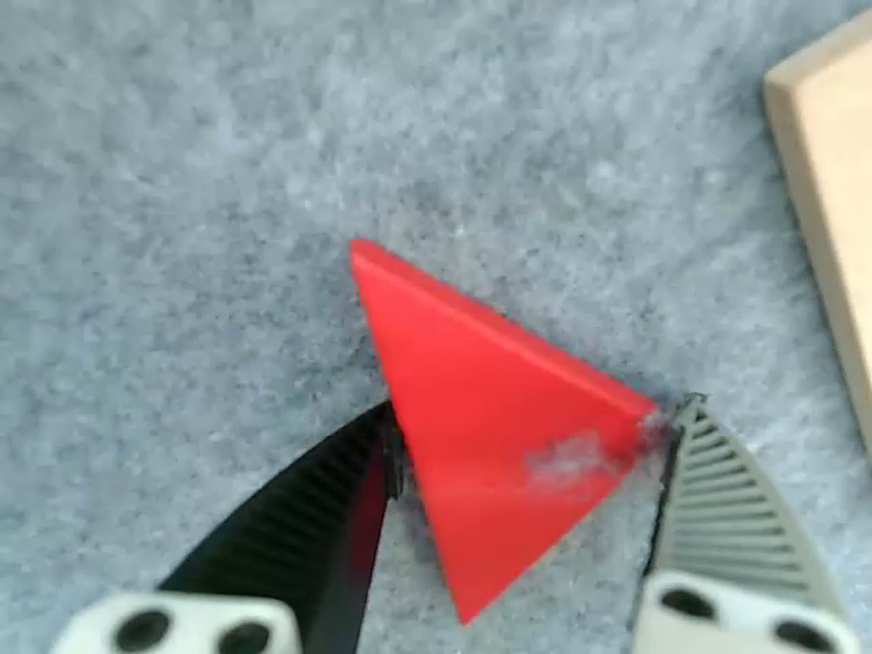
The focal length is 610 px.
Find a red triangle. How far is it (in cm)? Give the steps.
Pixel: (522, 435)
Edges: (404, 433), (600, 373)
Apparent size = sqrt((600 - 404)**2 + (433 - 373)**2) = 205 px
True size ~ 3.7 cm
Depth = focal length * true size / apparent size = 610 * 3.7 / 205 = 11.0 cm
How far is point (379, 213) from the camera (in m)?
0.094
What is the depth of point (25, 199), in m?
0.088
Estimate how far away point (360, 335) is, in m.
0.106
